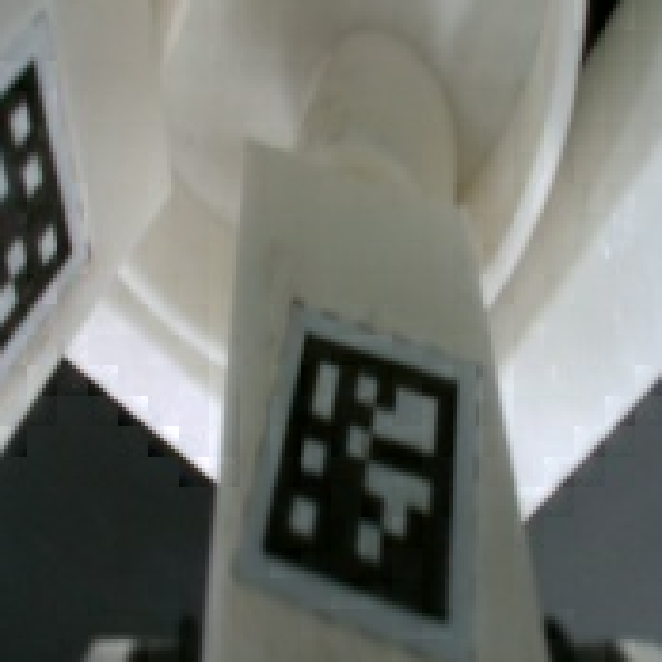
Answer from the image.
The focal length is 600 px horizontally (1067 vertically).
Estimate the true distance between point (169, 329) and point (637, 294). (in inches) About 3.7 in.
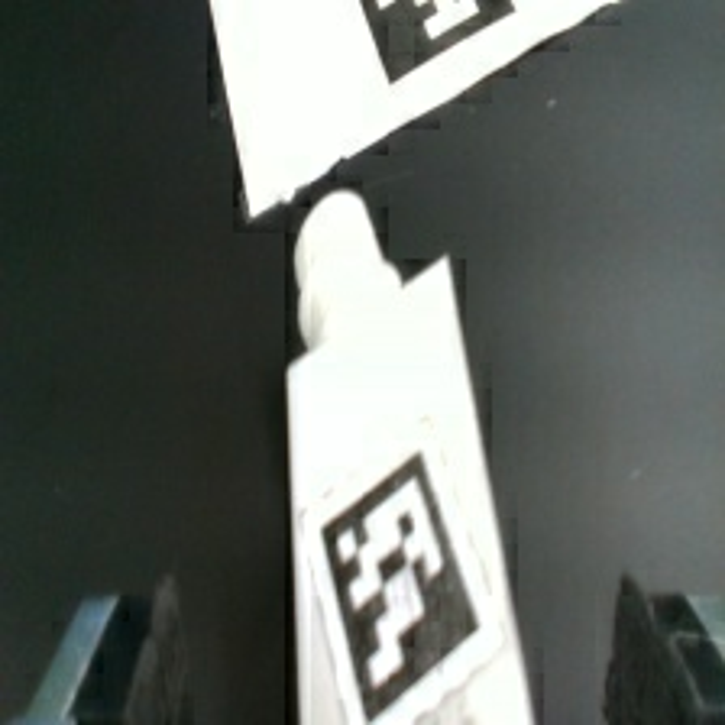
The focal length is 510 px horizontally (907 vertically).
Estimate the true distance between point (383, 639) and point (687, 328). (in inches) About 4.0 in.
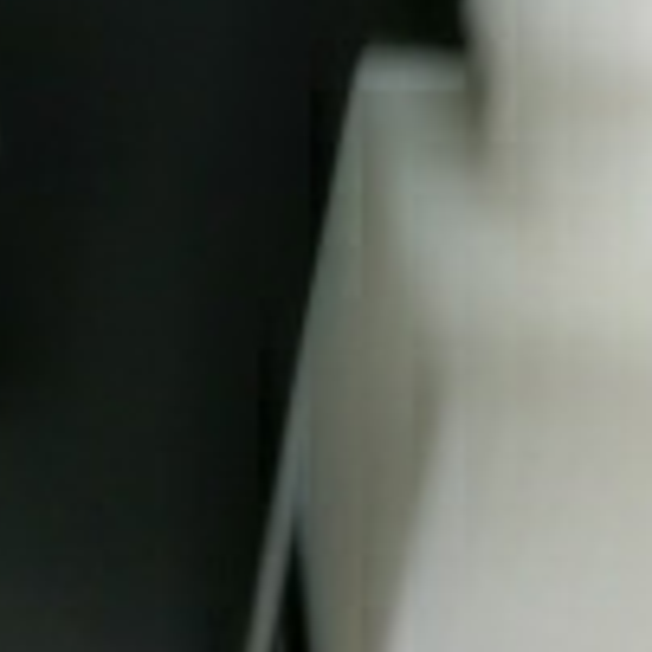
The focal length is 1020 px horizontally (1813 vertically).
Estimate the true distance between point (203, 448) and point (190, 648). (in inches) About 0.5 in.
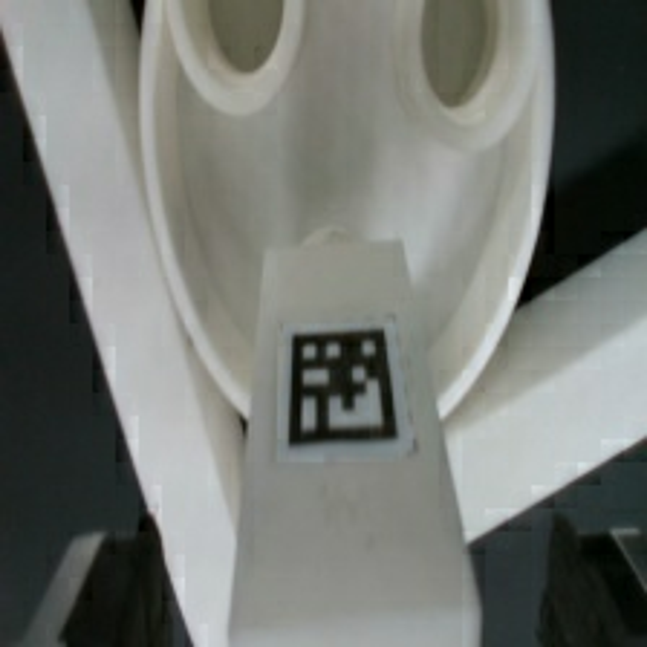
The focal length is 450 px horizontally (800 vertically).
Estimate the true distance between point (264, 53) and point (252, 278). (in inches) About 1.5 in.
